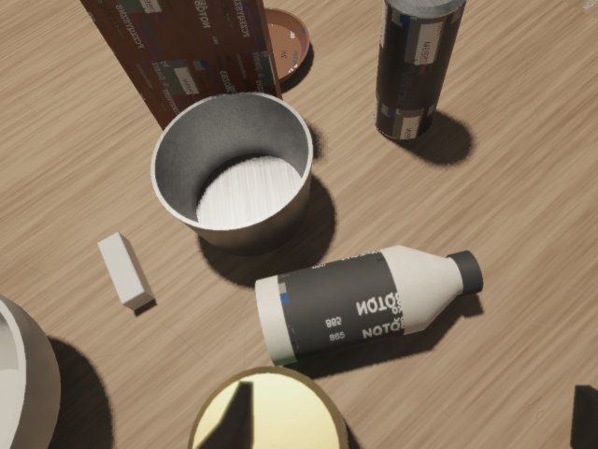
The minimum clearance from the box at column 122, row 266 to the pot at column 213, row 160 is 54 mm.
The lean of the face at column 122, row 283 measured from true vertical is 90°.
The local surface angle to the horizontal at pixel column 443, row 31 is 90°.
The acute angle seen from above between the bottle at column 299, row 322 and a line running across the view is 13°.
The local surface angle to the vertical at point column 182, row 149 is 7°.
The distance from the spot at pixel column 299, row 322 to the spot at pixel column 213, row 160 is 177 mm.
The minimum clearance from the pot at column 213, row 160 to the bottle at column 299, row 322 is 29 mm.
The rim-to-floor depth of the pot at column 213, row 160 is 68 mm.
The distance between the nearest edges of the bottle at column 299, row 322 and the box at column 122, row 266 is 91 mm.
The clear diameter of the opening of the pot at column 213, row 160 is 112 mm.
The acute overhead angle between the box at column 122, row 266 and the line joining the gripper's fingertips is 58°.
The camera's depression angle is 64°.
